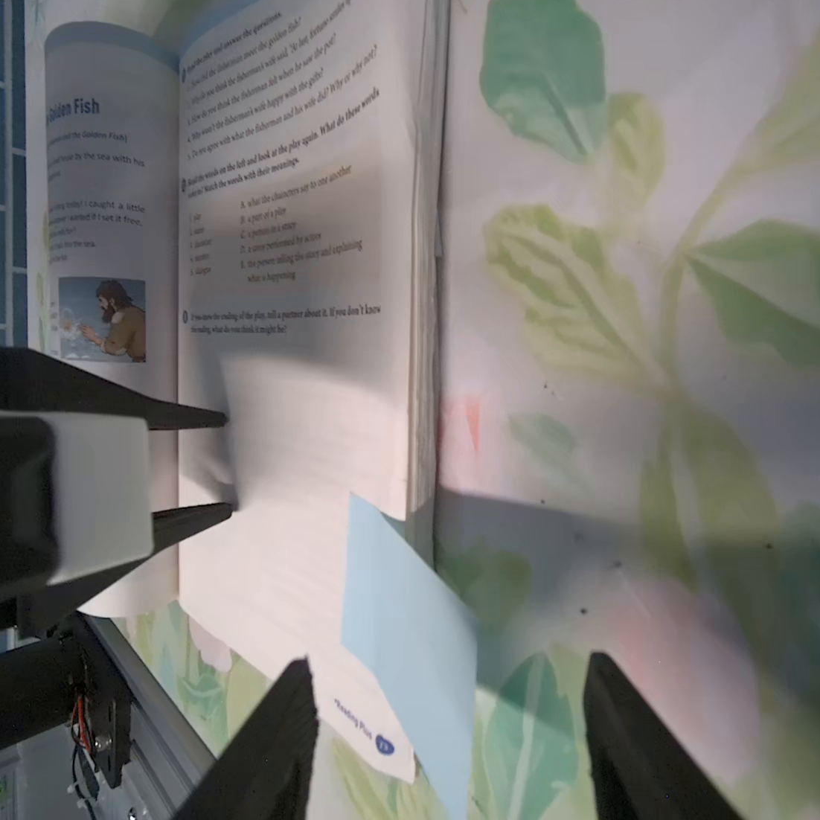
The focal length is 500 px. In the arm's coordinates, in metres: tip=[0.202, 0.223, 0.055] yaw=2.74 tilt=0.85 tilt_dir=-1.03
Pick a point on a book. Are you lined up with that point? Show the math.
Book: at (237, 235)
Spot straight below the gripper: (552, 594)
Gap right in the picture ≈ -0.140 m
Gap up in the picture ≈ 0.108 m
Picture right, in the arm's axes = (cos(yaw), sin(yaw)) = (cos(2.74), sin(2.74)) = (-0.920, 0.391)
Picture up, in the arm's axes = (-sin(yaw), cos(yaw)) = (-0.391, -0.920)
Move = gap right × picture right + gap up × picture up = -0.140 × (-0.920, 0.391) + 0.108 × (-0.391, -0.920) = (0.087, -0.154) m
Goal = tip + move = (0.202, 0.223) + (0.087, -0.154) = (0.289, 0.069) m
Distance to move = √(0.087² + (-0.154)²) = 0.177 m
Lined up (within 0.02 m)? 0.177 ≥ 0.02, so no
